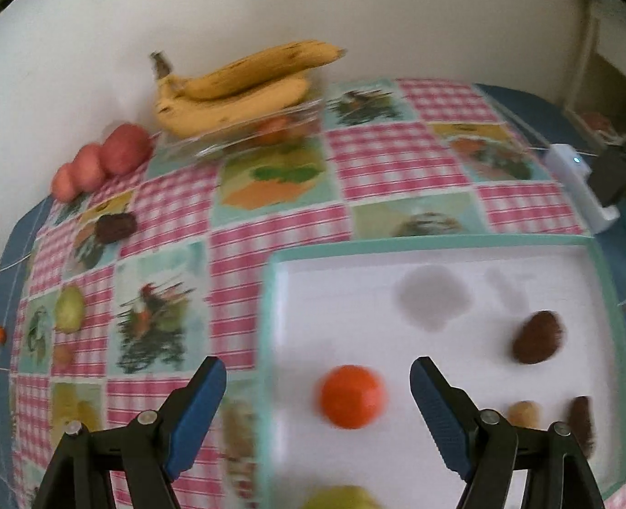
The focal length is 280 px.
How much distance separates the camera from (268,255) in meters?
0.23

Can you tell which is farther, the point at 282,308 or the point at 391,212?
the point at 391,212

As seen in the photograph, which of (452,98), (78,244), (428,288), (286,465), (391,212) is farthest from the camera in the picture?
(452,98)

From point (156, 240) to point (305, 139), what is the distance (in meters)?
0.19

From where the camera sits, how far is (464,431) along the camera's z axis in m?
0.06

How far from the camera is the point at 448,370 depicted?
16.0 cm

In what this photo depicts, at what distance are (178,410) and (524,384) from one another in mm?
212

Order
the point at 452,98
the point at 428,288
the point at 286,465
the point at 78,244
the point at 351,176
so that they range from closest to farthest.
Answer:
the point at 286,465
the point at 428,288
the point at 351,176
the point at 78,244
the point at 452,98

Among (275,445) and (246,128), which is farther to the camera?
(246,128)

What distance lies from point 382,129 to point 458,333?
0.24 meters

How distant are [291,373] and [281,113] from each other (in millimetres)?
227

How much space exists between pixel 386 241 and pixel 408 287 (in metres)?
0.04

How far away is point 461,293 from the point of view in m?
0.18

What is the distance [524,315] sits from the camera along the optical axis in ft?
0.55

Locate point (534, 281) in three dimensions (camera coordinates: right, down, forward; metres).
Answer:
(0.182, 0.016, 0.178)

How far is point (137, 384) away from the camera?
0.19 meters

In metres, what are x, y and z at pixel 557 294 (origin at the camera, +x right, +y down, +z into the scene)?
(0.207, 0.027, 0.169)

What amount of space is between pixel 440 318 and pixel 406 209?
0.10 meters

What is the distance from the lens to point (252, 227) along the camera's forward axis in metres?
0.24

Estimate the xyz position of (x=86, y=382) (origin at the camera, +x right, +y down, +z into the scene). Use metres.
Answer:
(-0.231, 0.120, 0.193)

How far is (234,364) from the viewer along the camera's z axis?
0.613ft

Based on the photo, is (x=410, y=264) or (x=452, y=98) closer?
(x=410, y=264)

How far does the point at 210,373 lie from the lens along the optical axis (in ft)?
0.30
